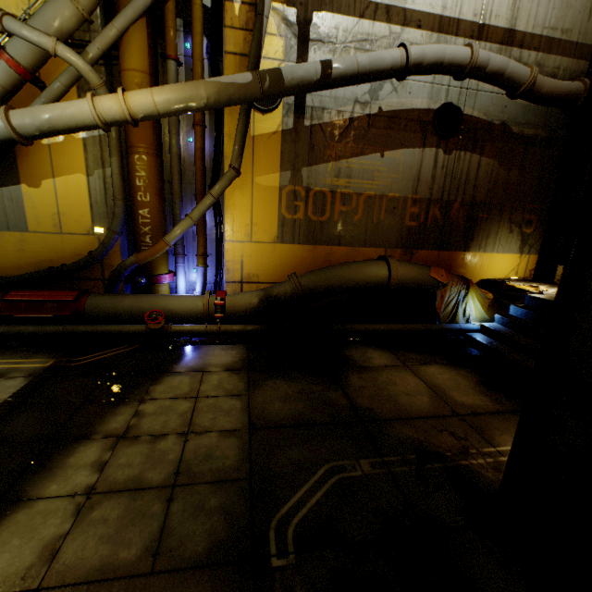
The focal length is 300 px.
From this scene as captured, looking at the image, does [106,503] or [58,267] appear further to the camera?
[58,267]

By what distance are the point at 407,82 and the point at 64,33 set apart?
23.6ft

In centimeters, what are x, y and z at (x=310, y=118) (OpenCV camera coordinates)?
(34, -421, 704)

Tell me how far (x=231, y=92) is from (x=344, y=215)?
3.72m

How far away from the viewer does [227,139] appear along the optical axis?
686 cm

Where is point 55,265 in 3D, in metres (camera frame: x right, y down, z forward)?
(-5.65, -0.73, 6.95)

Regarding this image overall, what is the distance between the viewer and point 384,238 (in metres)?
8.12

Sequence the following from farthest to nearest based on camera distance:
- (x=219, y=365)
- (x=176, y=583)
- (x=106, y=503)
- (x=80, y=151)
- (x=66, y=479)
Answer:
1. (x=80, y=151)
2. (x=219, y=365)
3. (x=66, y=479)
4. (x=106, y=503)
5. (x=176, y=583)

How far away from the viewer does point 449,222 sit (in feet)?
27.3

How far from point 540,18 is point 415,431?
33.8 feet

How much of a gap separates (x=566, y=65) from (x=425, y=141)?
4238mm

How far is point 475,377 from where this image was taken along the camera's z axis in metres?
5.41

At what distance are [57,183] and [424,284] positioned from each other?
876cm

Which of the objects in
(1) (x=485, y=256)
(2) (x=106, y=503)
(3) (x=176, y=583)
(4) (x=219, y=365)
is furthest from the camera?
(1) (x=485, y=256)

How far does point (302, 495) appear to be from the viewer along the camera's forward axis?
2908 mm

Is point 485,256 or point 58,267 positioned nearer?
point 58,267

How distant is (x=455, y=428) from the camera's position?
400cm

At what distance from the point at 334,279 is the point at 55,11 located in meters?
7.13

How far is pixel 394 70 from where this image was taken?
6.02 m

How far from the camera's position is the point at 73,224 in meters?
6.79

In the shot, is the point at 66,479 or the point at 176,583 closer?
the point at 176,583

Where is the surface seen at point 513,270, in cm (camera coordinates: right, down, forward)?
(669, -78, 909)

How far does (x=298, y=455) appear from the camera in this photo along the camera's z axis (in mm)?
3393
